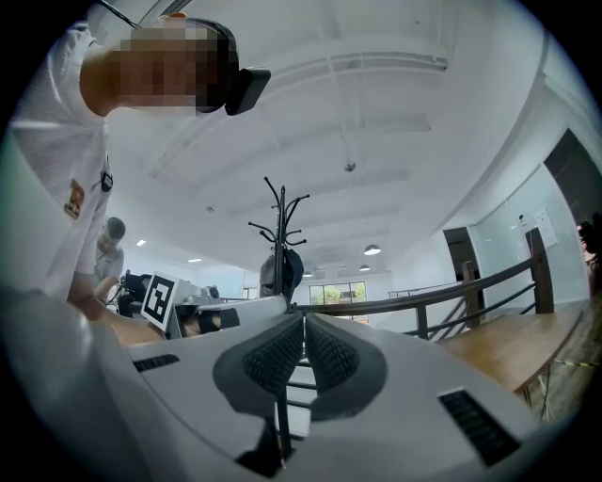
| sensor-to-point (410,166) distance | 285 centimeters |
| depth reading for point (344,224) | 493 centimeters |
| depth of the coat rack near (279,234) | 80 centimeters |
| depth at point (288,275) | 72 centimeters |
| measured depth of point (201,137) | 208 centimeters |
